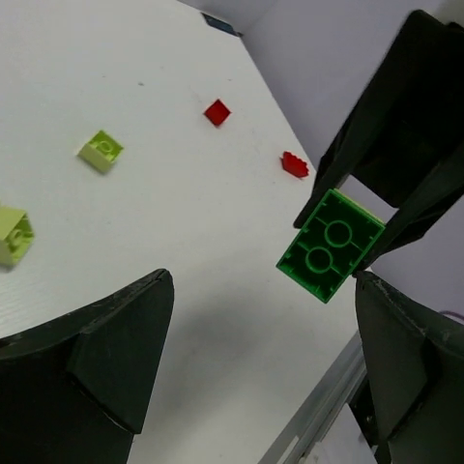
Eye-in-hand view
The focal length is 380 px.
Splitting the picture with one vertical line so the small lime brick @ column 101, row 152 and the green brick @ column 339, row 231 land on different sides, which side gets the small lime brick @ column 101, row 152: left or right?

left

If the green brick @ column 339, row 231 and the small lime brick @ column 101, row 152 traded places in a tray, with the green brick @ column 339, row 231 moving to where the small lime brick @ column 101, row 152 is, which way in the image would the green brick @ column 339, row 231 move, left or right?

left

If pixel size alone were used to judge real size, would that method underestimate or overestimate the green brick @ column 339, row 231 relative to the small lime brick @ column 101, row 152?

overestimate

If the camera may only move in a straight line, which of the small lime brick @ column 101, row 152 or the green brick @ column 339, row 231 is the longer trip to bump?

the small lime brick

